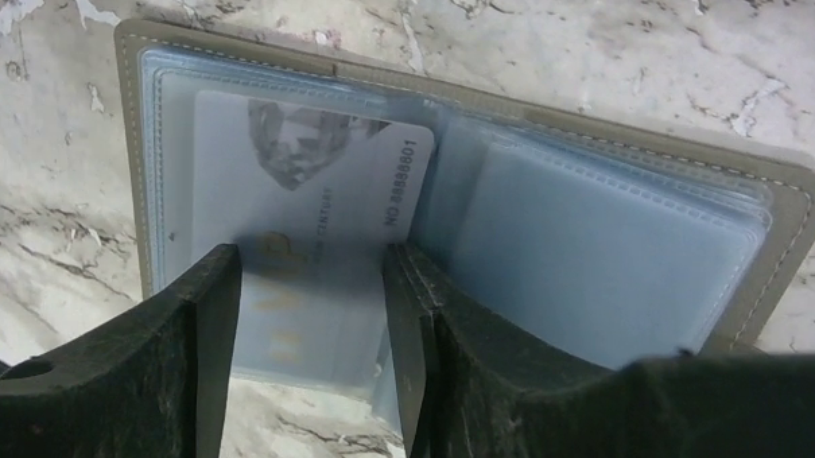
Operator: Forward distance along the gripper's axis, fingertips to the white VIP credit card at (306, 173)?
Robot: approx. 0.9 cm
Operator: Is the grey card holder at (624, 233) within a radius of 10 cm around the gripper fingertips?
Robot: yes
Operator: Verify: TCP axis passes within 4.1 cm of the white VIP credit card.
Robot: yes
